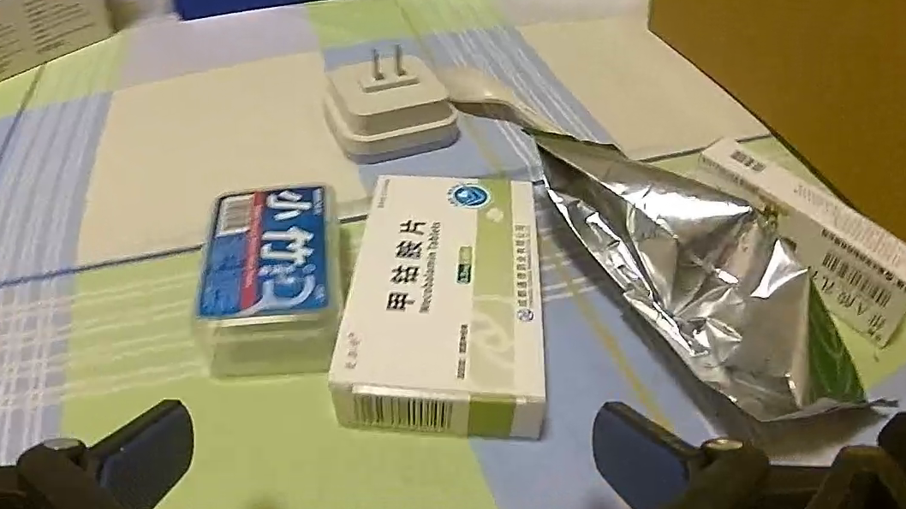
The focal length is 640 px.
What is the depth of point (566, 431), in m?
0.213
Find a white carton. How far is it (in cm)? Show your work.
Position in the image: (440, 338)
Opposite edges: (346, 303), (541, 309)
Span in pixels = sqrt((541 - 346)^2 + (309 - 303)^2) = 195 px
True span: about 7.0 cm
Depth = focal length * true span / span in pixels = 640 * 7.0 / 195 = 23.0 cm
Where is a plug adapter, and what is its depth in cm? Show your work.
Position in the image: (388, 106)
Opposite edges: (327, 119), (444, 89)
Span in pixels = sqrt((444 - 327)^2 + (119 - 89)^2) = 121 px
True span: about 6.4 cm
Depth = focal length * true span / span in pixels = 640 * 6.4 / 121 = 33.9 cm
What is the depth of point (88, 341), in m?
0.245
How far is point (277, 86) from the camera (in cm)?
38.8
